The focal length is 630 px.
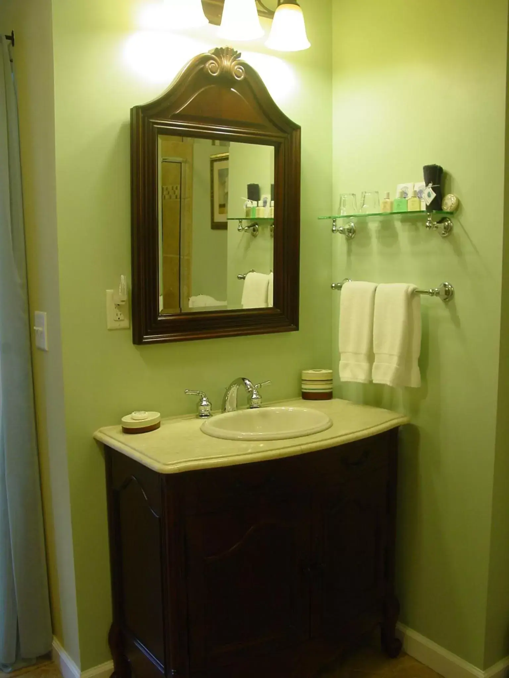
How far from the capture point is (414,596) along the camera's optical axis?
2184 mm

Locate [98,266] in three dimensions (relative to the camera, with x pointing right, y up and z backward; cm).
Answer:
(-48, 22, -192)

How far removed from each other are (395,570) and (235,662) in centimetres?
73

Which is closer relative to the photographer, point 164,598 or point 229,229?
point 164,598

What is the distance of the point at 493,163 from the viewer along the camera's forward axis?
184cm

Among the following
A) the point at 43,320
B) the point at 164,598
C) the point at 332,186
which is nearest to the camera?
the point at 164,598

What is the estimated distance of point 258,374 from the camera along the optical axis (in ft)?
7.54

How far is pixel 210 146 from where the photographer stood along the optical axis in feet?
6.79

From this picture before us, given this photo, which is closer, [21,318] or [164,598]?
[164,598]

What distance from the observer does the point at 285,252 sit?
2283 millimetres

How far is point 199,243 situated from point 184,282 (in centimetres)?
14

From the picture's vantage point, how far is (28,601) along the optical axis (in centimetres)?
212

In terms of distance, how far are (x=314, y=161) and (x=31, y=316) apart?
1172 millimetres

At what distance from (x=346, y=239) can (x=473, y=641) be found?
144 centimetres

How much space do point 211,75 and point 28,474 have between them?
4.72ft

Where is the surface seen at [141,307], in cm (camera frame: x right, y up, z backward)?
(-36, 10, -197)

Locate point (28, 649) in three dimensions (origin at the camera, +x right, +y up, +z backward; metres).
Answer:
(-0.77, -1.06, -2.13)

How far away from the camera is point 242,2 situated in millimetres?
1934

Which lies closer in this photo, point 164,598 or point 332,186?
point 164,598

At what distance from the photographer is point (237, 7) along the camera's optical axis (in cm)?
193

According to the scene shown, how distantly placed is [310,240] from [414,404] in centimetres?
73

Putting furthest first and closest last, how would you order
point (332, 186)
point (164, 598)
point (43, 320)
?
point (332, 186), point (43, 320), point (164, 598)

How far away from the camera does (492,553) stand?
6.39 feet
